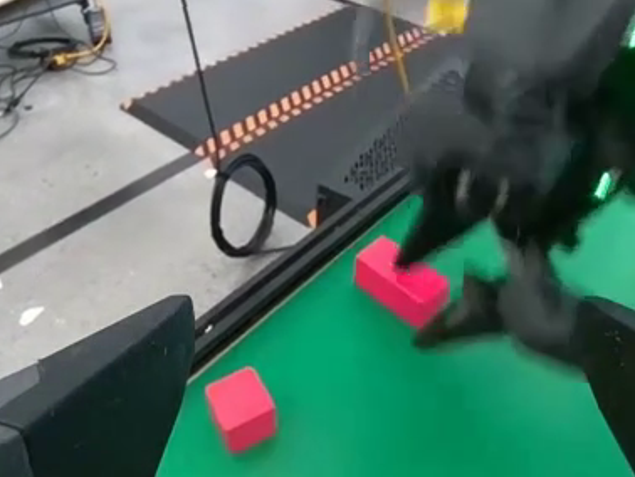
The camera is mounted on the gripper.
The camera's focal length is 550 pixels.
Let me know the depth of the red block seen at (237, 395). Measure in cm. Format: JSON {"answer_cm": 30.3}
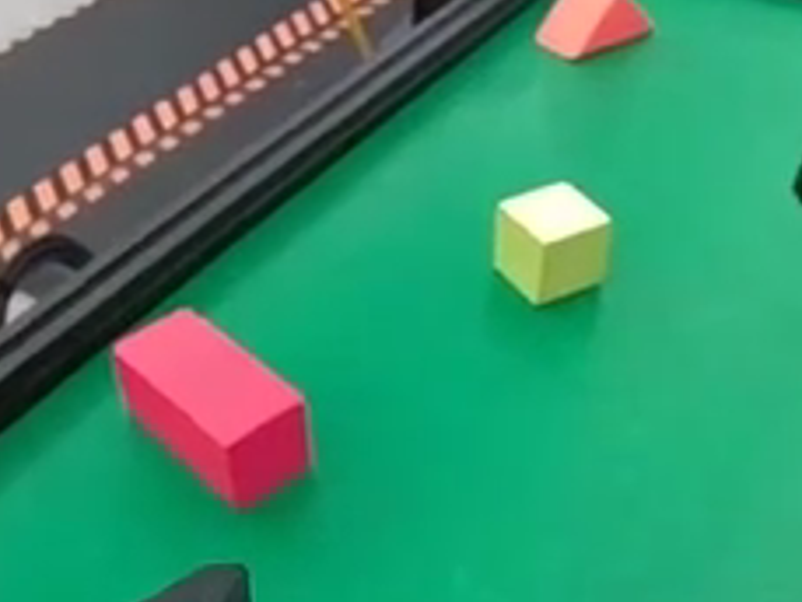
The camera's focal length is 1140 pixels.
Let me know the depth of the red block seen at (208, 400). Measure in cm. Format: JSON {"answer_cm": 34.5}
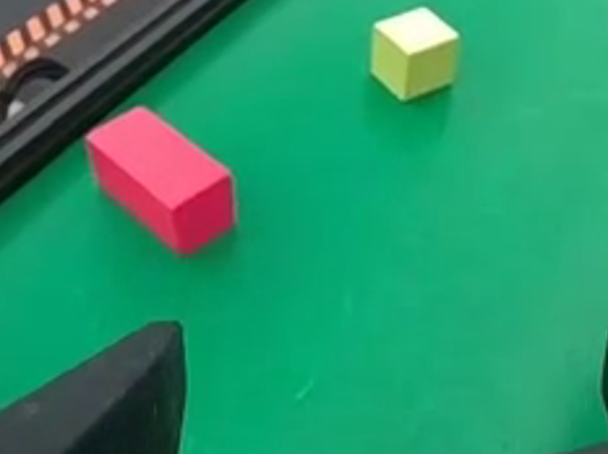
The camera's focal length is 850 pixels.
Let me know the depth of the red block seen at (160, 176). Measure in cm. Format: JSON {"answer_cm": 34.2}
